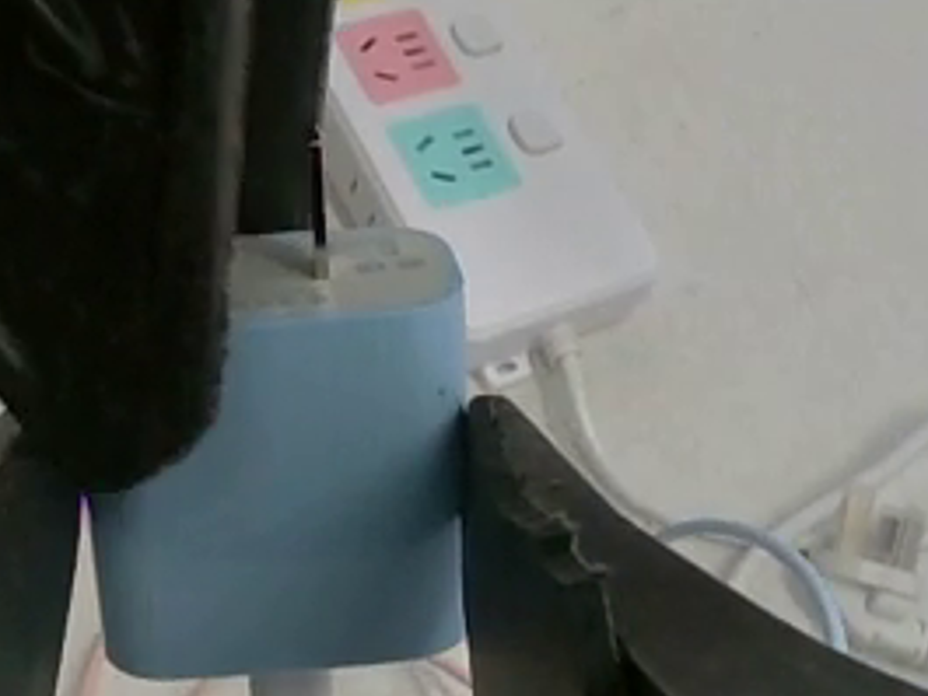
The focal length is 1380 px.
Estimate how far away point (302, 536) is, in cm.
14.3
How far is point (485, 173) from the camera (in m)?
0.44
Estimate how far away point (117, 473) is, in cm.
12.3
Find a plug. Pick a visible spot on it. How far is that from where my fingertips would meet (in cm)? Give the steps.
Where the fingertips would meet: pixel (271, 429), depth ≈ 14.9 cm
Plug: pixel (278, 466), depth ≈ 14.0 cm
Forward = object depth − fingertip depth = 14.0 − 14.9 = -0.9 cm
Right of the fingertips ≈ 0.1 cm
Down from the fingertips ≈ 0.3 cm
Distance = √(forward² + right² + down²) = √((-0.9)² + 0.1² + 0.3²) = 1.0 cm
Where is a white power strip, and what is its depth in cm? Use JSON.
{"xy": [488, 169], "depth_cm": 43.7}
